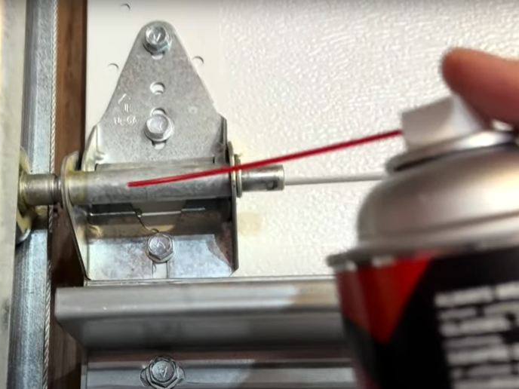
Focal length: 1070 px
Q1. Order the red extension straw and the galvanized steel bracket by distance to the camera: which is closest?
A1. the red extension straw

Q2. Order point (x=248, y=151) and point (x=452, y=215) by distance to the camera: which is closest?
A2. point (x=452, y=215)

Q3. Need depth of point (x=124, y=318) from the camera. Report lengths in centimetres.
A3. 48.4 cm

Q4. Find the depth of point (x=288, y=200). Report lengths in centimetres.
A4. 54.9 cm

